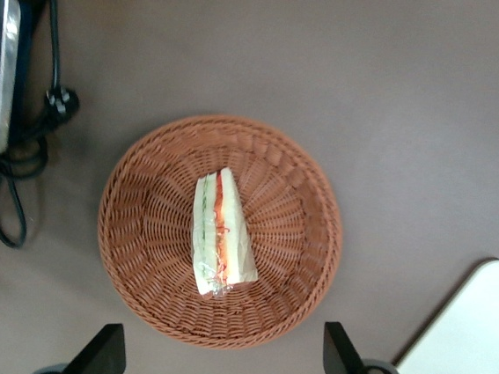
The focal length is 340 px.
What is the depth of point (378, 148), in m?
0.437
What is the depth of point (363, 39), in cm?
40.8
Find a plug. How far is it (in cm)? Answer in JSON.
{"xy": [60, 101], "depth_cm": 40.3}
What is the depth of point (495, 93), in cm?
42.0
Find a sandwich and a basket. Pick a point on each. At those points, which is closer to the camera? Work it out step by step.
Sandwich: pixel (221, 232), depth ≈ 36.7 cm
Basket: pixel (288, 282), depth ≈ 46.4 cm
Comparison: 36.7 < 46.4
Answer: sandwich
